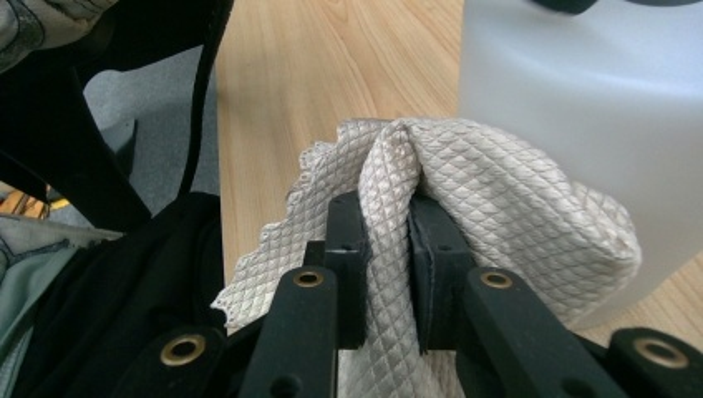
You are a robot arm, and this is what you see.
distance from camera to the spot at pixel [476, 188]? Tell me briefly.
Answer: It's about 8 cm away.
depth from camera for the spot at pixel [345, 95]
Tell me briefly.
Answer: Around 27 cm.
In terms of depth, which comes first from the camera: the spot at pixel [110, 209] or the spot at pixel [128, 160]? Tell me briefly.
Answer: Pretty sure it's the spot at pixel [110, 209].
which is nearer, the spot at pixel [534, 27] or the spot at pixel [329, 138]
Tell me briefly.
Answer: Closer: the spot at pixel [534, 27]
